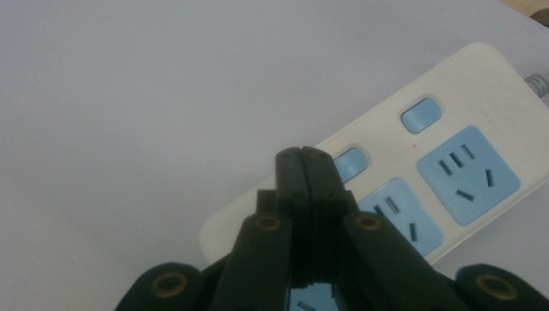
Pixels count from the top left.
Estimate the distance from the camera to the surface at 180,63. Answer in centimeters. Format: JSON Answer: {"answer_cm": 18.1}
What's the camera depth reading for the surface at 491,256 in centimeters? Format: JSON Answer: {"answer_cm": 15.9}
Let me check the distance from the surface at 346,22 to the surface at 509,47. Answer in centimeters. Format: JSON Answer: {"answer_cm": 9.6}
Give me the depth of the surface at 346,22. Answer in centimeters. Format: JSON Answer: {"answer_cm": 18.3}
Estimate the distance from the camera to the surface at 509,47. Answer in centimeters. Format: JSON Answer: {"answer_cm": 17.8}
